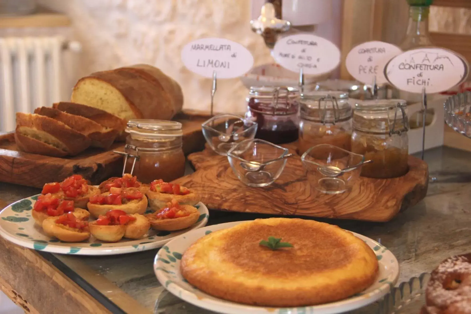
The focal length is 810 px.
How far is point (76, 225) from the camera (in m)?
1.047
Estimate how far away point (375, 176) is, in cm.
127.4
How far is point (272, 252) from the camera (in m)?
0.964
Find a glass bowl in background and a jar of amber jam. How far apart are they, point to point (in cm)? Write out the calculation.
Glass bowl in background: pixel (332, 168), depth ≈ 123.7 cm
Jar of amber jam: pixel (381, 137), depth ≈ 127.4 cm
Offset across the image ≈ 9.5 cm
Depth offset = 127.4 − 123.7 = 3.7 cm
Total distance = √(offset across the image² + depth offset²) = √(9.5² + 3.7²) = 10.2 cm
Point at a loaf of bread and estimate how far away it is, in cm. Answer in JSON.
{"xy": [131, 93], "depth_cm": 151.2}
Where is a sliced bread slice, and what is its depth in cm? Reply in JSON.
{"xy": [82, 127], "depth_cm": 137.7}
